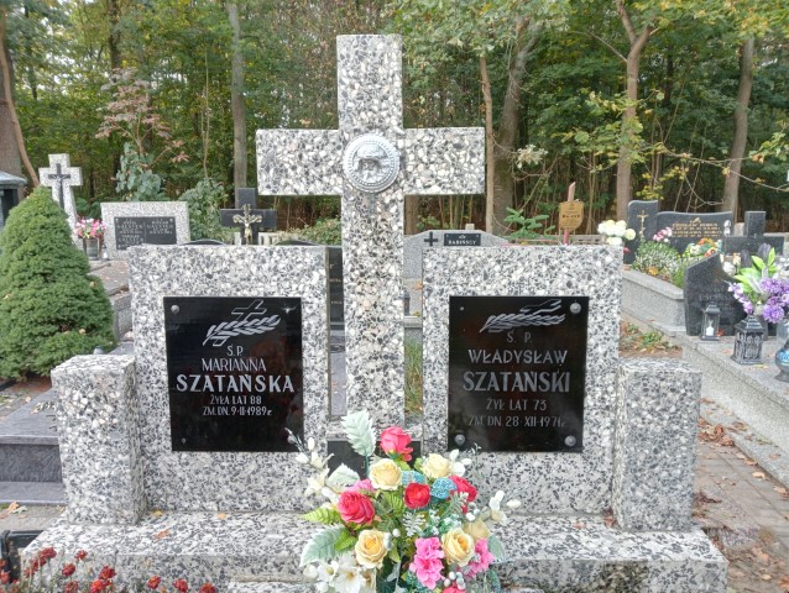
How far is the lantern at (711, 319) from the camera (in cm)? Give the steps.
Edges: (712, 302), (710, 340)
Real span ≈ 28.1 cm
Span in the image = sqrt((712 - 710)^2 + (340 - 302)^2) = 38 px
Focal length ≈ 640 px
Distance = focal length * real span / span in the image = 640 * 28.1 / 38 = 473.3 cm
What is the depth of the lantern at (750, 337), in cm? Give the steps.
Edges: (754, 315), (746, 365)
Real span ≈ 32.4 cm
Span in the image = sqrt((754 - 746)^2 + (365 - 315)^2) = 51 px
Distance = focal length * real span / span in the image = 640 * 32.4 / 51 = 406.6 cm
